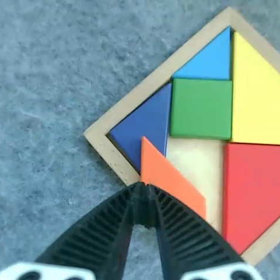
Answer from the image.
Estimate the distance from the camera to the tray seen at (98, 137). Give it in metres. Roughly 0.157 metres
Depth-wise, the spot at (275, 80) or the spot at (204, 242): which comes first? The spot at (204, 242)
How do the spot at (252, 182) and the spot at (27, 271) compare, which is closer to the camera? The spot at (27, 271)
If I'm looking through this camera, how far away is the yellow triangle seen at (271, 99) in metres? Roughly 0.150 metres
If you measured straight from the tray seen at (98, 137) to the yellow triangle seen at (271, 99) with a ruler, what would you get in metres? Roughly 0.105 metres
